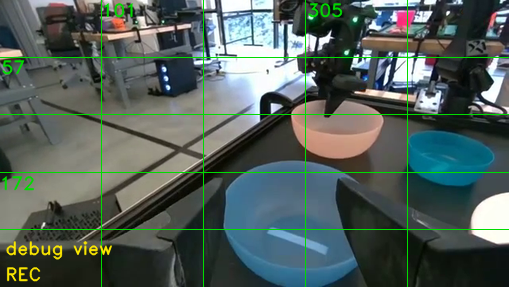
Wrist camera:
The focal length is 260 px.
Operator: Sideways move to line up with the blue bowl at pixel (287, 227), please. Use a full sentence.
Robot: I need to move sideways to line up with the blue bowl at pixel (287, 227), and the move is 30 mm right.
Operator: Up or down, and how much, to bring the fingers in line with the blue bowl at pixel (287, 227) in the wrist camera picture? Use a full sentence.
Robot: On the wrist cam picture, the blue bowl at pixel (287, 227) is away from where the fingers aim, vertically, by 163 mm down.
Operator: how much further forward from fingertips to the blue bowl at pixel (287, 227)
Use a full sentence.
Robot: Projected onto the approach axis, the distance from the fingertips to the blue bowl at pixel (287, 227) comes to 188 mm.
